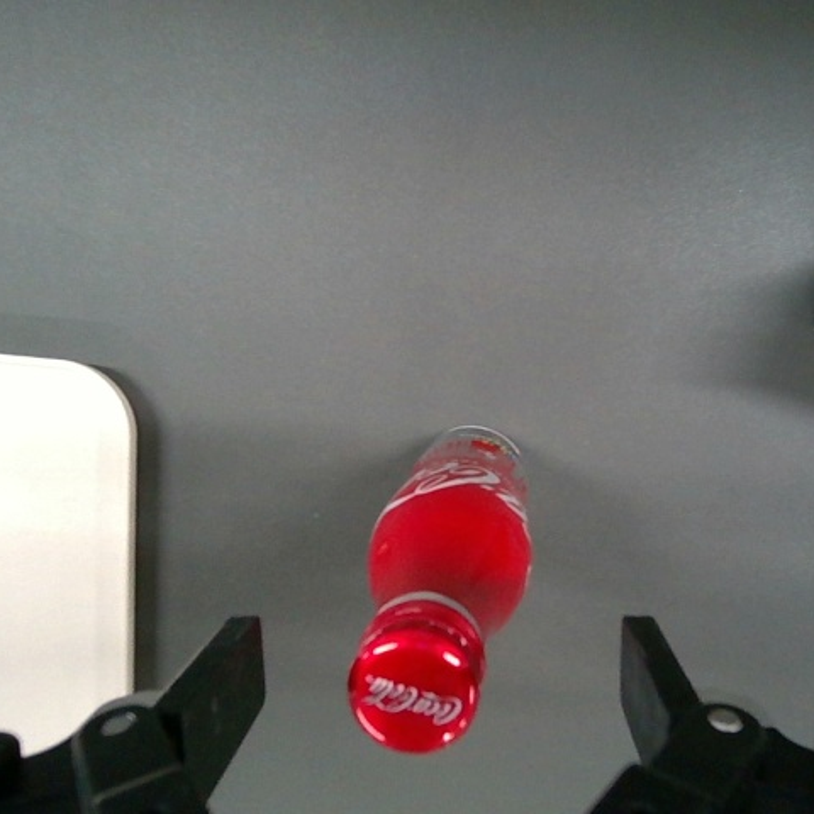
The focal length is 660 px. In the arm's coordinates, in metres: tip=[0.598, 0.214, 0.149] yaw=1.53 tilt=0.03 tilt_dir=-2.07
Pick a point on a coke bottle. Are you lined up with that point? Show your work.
Coke bottle: at (443, 585)
Spot straight below the gripper: (434, 632)
Error right in the image ~ 0.002 m
Error up in the image ~ 0.009 m
Image right, in the arm's axes = (cos(yaw), sin(yaw)) = (cos(1.53), sin(1.53)) = (0.041, 0.999)
Image up, in the arm's axes = (-sin(yaw), cos(yaw)) = (-0.999, 0.041)
Move = error right * image right + error up * image up = 0.002 * (0.041, 0.999) + 0.009 * (-0.999, 0.041) = (-0.009, 0.002) m
Target = tip + move = (0.598, 0.214) + (-0.009, 0.002) = (0.589, 0.216) m
Length of the move = sqrt((-0.009)**2 + 0.002**2) = 0.009 m
Lined up (within 0.02 m)? 0.009 < 0.02, so yes
